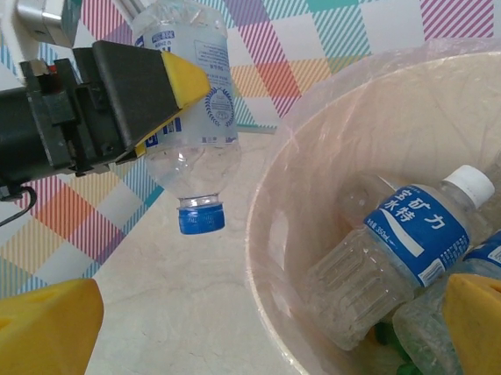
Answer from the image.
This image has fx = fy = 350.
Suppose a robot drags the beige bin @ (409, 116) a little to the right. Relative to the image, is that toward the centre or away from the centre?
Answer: Away from the centre.
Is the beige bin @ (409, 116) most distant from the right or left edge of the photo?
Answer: Left.
